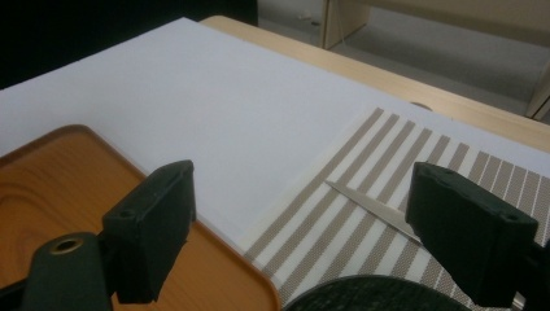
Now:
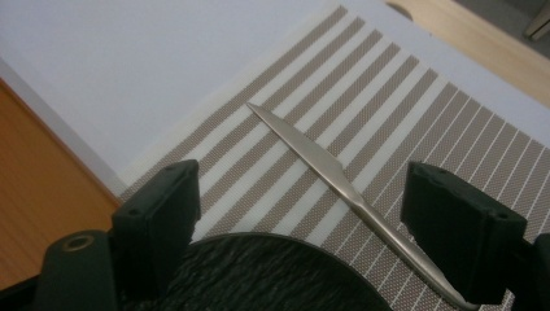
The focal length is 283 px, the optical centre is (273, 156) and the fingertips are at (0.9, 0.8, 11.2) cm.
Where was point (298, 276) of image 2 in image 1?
out of view
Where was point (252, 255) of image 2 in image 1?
[364, 295]
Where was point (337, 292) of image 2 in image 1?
out of view
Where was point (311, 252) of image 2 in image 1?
[414, 287]
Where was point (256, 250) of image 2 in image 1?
[366, 290]
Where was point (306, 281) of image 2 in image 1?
out of view
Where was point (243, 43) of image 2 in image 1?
[312, 140]
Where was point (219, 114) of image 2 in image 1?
[306, 191]
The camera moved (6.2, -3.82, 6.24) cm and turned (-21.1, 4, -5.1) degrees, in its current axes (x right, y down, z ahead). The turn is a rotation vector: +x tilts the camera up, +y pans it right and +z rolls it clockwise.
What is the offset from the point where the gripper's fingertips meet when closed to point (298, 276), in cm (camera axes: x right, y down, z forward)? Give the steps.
Match in image 1: out of view, so can't triangulate
Depth by eye ≈ 18.1 cm
Right of the camera = (x − centre x) × depth ÷ focal length = (298 − 273) × 18.1 ÷ 283 = 1.6 cm
Down from the camera = (y − centre y) × depth ÷ focal length = (276 − 156) × 18.1 ÷ 283 = 7.7 cm
Offset = (right, down, depth) − fingertips = (1.6, 7.7, 18.1) − (0.9, 0.8, 11.2) = (0.7, 6.9, 6.9) cm
Between the fingers? no
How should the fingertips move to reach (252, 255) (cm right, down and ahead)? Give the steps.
Match in image 1: (364, 295)
Lens distortion: small
With the camera's turn undone = (364, 295) rotated by (21.1, -4, 5.1) degrees = (328, 185)
Parallax in x = 328 − 252 = 76 px
Pixels from centre = 328 − 273 = 55 px
Depth = (focal length × move right − pixels from centre × move ahead) ÷ parallax = (283 × 6.2 − 55 × 6.24) ÷ 76 = (1754.6 − 343.2) ÷ 76 = 1411.4 ÷ 76 = 18.6 cm
Right of the camera = (x − centre x) × depth ÷ focal length = (252 − 273) × 18.6 ÷ 283 = -1.4 cm
Down from the camera = (y − centre y) × depth ÷ focal length = (255 − 156) × 18.6 ÷ 283 = 6.5 cm
Offset = (right, down, depth) − fingertips = (-1.4, 6.5, 18.6) − (0.9, 0.8, 11.2) = (-2.3, 5.7, 7.4) cm
Between the fingers? no
